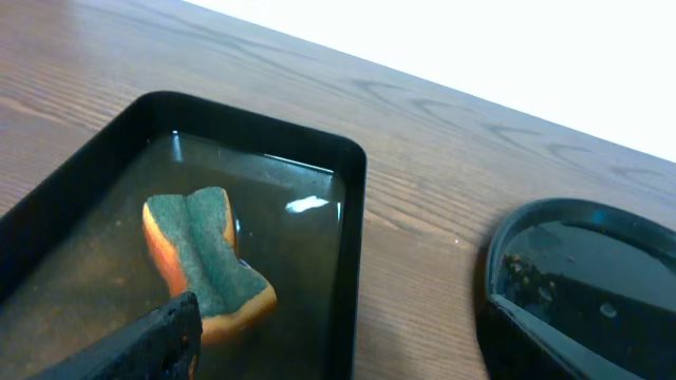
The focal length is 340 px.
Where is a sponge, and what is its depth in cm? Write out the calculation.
Position in the image: (188, 226)
Endpoints: (174, 195), (240, 330)
Size in the image = sqrt((240 - 174)^2 + (330 - 195)^2) = 150 px
Actual size ≈ 9.4 cm
Depth = focal length * actual size / size in the image = 340 * 9.4 / 150 = 21.3 cm
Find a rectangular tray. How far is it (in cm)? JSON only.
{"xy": [184, 144], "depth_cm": 30.0}
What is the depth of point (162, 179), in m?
0.265
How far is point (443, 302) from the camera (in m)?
0.253
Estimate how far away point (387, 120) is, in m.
0.425
